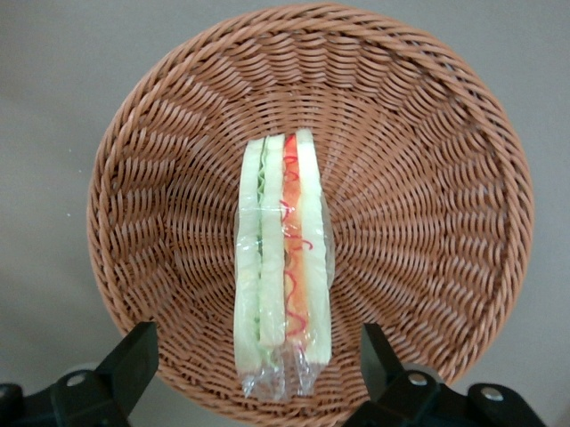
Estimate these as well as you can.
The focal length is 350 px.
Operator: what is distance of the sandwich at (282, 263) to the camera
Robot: 18.3 centimetres
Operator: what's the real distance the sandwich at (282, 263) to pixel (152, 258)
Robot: 13.2 centimetres
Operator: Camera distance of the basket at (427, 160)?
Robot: 25.8 centimetres
